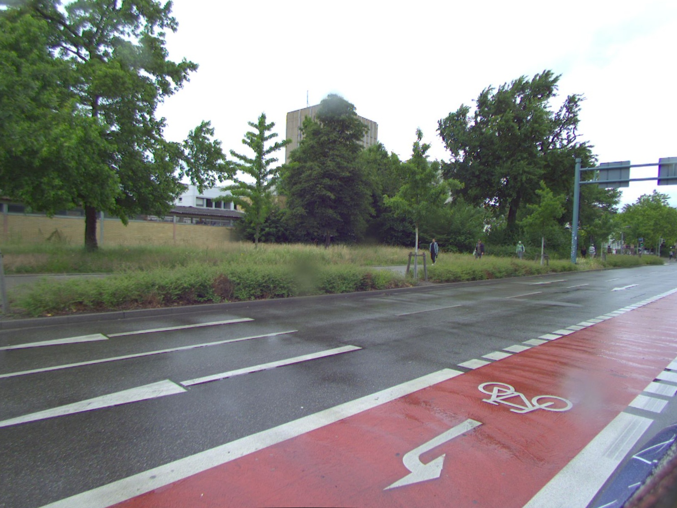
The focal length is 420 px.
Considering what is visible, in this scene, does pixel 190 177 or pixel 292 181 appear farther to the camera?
pixel 292 181

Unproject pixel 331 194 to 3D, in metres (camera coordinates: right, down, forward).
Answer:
(-0.46, -3.78, 27.40)

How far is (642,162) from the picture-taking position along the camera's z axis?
97.2 ft

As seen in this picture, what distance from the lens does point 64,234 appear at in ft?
81.5

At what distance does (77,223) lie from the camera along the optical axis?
83.4 feet

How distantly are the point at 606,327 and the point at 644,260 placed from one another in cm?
4356

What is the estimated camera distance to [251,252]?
20394 millimetres

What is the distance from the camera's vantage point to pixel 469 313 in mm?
10048

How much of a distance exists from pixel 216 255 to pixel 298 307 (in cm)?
884

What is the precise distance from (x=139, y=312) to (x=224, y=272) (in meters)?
2.73

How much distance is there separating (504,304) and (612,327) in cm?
350

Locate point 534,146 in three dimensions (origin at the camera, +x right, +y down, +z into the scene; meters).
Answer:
(18.46, -9.77, 41.10)

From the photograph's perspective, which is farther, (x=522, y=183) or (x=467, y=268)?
(x=522, y=183)

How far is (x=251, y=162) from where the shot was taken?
23.8 m

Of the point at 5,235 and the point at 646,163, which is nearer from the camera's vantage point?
the point at 5,235

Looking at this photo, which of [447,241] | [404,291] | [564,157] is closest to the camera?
[404,291]

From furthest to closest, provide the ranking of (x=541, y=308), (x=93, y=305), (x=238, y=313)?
(x=541, y=308) → (x=238, y=313) → (x=93, y=305)

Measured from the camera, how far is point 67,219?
81.9 feet

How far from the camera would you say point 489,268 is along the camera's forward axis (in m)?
20.5

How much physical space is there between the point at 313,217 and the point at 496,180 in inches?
857

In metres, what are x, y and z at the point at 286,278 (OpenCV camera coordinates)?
(-1.47, 0.67, 11.70)

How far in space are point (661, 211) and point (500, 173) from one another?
62.3 m

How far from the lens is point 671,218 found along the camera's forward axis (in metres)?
81.8
